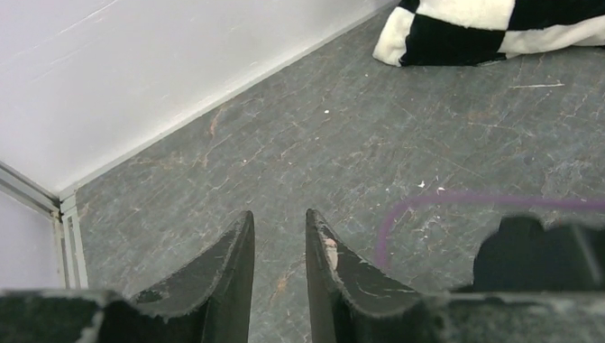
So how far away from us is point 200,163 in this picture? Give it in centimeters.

65.7 centimeters.

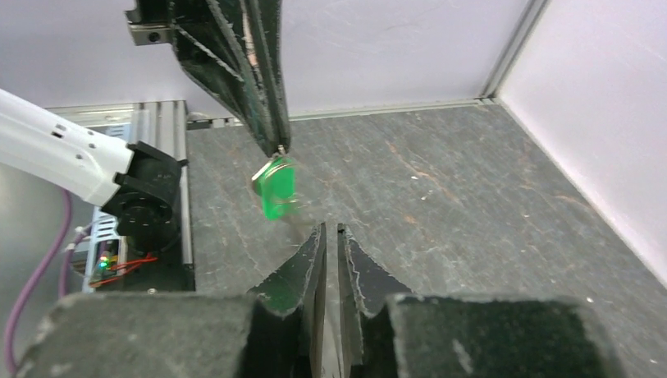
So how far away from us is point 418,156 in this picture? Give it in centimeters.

67.9 centimeters.

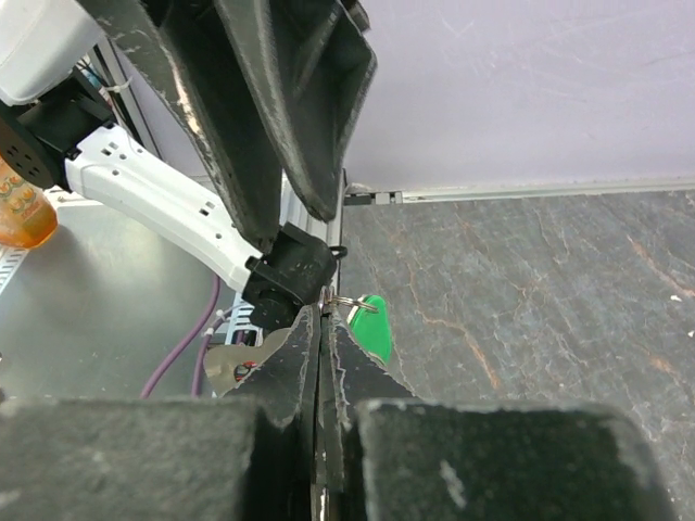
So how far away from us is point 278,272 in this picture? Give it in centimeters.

41.3 centimeters.

